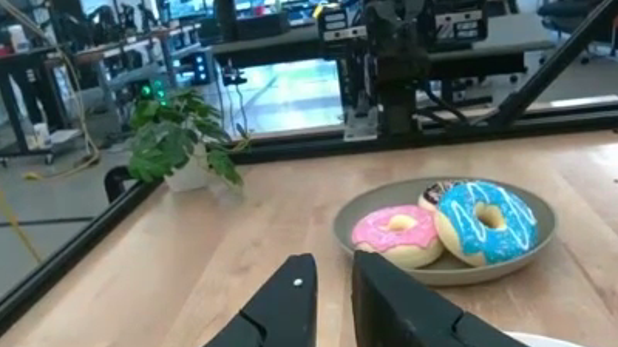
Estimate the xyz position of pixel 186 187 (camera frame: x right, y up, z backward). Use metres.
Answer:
(-0.176, -0.020, -0.703)

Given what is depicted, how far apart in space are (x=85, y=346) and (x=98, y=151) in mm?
3655

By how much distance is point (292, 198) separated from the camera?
0.64 metres

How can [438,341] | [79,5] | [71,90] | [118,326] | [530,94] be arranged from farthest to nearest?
[79,5]
[71,90]
[530,94]
[118,326]
[438,341]

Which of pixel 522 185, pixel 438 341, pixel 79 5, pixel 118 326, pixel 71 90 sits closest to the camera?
pixel 438 341

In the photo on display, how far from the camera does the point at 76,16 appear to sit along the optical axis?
4184mm

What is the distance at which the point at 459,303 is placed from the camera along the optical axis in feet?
1.25

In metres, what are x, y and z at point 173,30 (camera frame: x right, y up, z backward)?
(-1.219, 1.287, -4.427)

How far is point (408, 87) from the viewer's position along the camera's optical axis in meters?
0.74

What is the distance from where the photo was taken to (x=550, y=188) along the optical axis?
0.55m

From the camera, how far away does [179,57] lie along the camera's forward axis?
438.5cm

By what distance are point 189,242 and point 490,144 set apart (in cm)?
43.8

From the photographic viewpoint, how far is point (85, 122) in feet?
12.79

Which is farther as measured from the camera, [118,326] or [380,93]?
[380,93]

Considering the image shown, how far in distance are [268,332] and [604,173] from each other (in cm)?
60.2

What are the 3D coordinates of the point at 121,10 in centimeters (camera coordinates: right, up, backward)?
(-169.8, 147.6, -441.9)

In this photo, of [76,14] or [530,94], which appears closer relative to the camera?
[530,94]

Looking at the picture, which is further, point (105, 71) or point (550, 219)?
point (105, 71)

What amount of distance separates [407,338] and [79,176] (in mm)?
3703

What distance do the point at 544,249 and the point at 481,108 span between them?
37.2 centimetres

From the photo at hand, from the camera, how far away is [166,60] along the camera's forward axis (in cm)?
433.0

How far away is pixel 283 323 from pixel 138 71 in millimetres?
4443

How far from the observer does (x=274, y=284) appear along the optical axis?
8.6cm
